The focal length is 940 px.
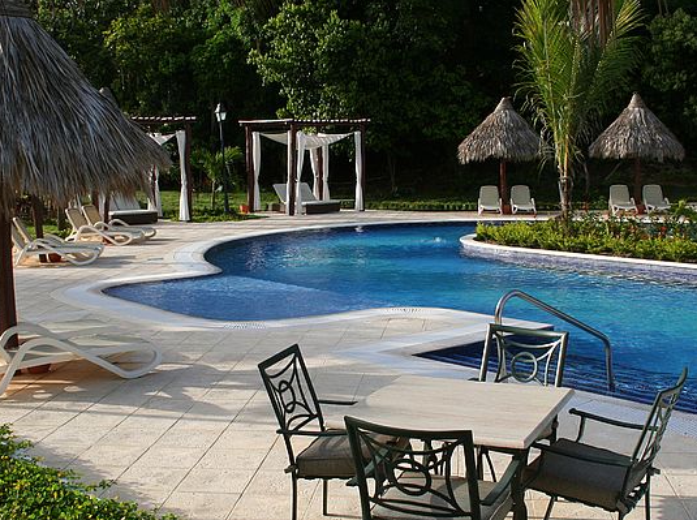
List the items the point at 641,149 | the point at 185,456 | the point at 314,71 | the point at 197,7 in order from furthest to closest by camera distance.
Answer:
the point at 314,71
the point at 641,149
the point at 185,456
the point at 197,7

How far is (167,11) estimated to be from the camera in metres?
2.43

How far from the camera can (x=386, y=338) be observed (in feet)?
28.4

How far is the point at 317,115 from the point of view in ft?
90.9

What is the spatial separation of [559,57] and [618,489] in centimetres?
1253

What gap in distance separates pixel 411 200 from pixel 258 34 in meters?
6.92

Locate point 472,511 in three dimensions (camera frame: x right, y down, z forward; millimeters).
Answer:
(425, 864, 3183)

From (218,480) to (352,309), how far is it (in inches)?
267

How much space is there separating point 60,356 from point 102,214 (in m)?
14.4

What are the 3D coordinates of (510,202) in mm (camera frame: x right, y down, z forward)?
(4159, -1468, 24164)

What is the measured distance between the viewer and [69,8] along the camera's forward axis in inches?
103

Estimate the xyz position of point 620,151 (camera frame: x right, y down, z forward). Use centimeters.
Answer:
(677, -268, 2337)

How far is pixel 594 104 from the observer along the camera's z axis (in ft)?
51.4

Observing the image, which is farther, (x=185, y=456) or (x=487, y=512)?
(x=185, y=456)

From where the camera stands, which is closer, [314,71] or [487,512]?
[487,512]

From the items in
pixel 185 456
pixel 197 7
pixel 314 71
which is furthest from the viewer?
pixel 314 71

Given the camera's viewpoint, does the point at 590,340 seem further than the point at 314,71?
No

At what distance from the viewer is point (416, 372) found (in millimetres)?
7283

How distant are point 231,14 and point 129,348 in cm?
2481

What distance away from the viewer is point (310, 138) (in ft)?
82.0

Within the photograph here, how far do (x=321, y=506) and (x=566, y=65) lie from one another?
39.7 feet

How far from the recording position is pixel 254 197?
25457mm

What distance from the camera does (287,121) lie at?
76.4 ft
